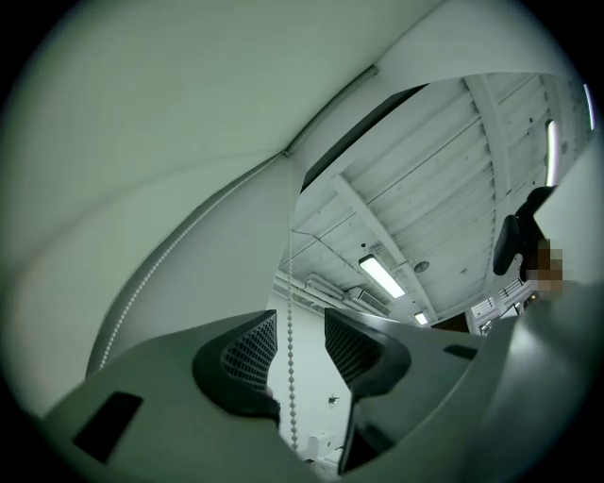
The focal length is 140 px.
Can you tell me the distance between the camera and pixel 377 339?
0.159ft

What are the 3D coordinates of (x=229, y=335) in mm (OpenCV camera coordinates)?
(-35, 44, 57)

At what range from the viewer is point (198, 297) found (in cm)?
21.0

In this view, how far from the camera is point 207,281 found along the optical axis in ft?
0.77

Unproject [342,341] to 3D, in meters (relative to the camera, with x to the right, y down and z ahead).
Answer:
(0.023, 0.057, 0.071)

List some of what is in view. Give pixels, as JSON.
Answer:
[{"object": "bead chain", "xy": [291, 376]}]

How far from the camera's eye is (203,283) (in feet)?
0.74

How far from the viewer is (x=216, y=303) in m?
0.23

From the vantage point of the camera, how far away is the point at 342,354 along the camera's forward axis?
7.2cm

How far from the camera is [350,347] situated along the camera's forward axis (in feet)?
0.21

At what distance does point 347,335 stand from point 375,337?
20mm

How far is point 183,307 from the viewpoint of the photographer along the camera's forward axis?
18.5 centimetres
